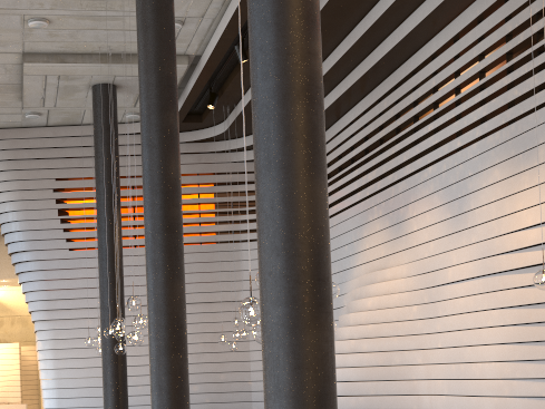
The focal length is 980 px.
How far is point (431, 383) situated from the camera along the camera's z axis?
11616 mm

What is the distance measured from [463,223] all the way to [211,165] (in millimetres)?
7718

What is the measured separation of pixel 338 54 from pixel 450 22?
6.56ft

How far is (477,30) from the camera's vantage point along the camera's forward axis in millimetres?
11043

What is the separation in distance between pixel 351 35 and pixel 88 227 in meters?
7.00

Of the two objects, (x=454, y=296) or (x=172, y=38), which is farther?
(x=454, y=296)

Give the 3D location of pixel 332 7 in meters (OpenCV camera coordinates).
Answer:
(0.67, -2.24, 11.88)

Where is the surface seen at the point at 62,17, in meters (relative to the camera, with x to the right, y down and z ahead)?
(-2.64, -2.33, 12.55)

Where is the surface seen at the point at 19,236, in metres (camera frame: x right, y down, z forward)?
(-4.57, 0.56, 17.53)

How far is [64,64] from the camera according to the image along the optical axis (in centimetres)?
1390

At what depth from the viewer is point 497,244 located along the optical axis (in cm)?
1025

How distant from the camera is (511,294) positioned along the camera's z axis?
10.1 meters

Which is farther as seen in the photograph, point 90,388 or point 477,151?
point 90,388

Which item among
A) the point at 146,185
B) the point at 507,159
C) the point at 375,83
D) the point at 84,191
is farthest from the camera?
the point at 84,191

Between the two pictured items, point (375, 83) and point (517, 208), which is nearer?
point (517, 208)

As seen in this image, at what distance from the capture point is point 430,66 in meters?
12.2

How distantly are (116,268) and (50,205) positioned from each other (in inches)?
143

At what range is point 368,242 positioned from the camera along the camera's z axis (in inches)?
543

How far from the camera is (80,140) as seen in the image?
1766 centimetres

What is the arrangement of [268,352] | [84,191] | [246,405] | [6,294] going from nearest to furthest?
[268,352] < [246,405] < [84,191] < [6,294]

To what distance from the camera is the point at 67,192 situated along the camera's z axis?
1762 centimetres

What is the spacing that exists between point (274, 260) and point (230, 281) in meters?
12.7

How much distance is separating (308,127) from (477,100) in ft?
19.7
